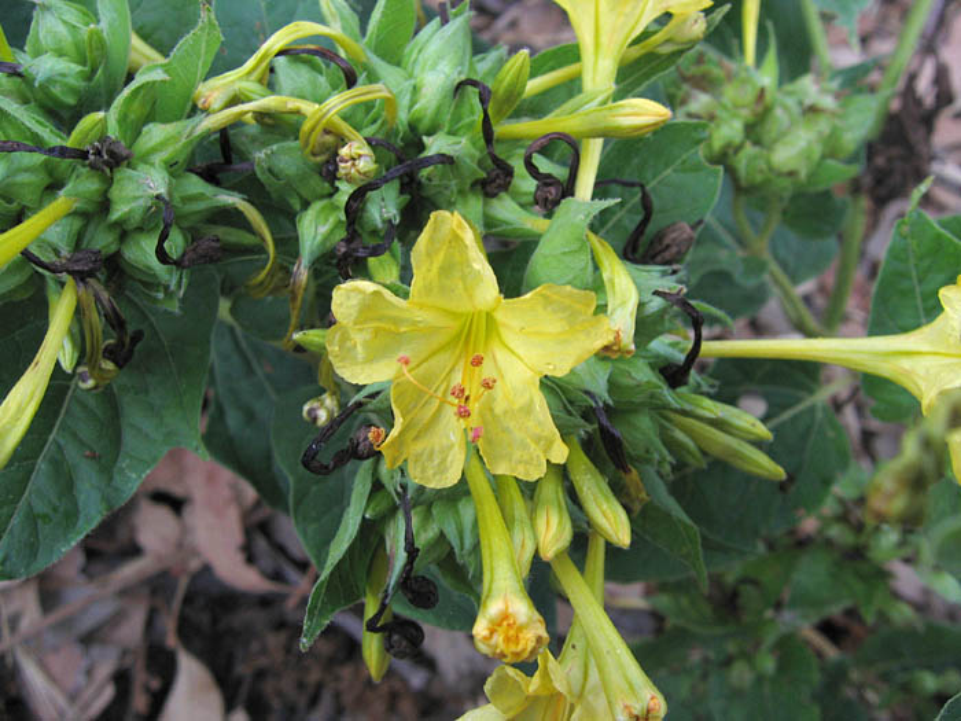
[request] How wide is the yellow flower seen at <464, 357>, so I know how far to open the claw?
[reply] About 32 mm
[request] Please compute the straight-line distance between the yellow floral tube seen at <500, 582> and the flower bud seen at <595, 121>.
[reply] About 59 mm
